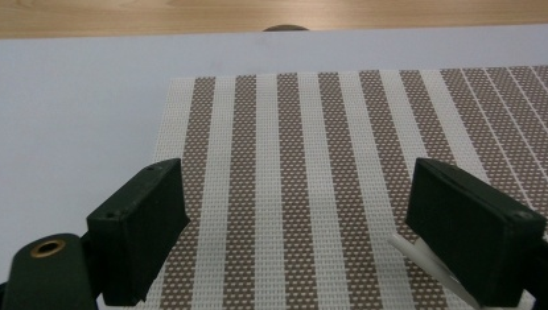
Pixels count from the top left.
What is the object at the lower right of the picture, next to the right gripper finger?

It is a thin white stick-like object, partly hidden by the gripper finger.

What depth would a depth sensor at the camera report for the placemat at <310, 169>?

12.9 cm.

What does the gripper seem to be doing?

Reaching toward a thin white object

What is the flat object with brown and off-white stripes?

It is a woven placemat.

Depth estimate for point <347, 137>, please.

13.7 cm.

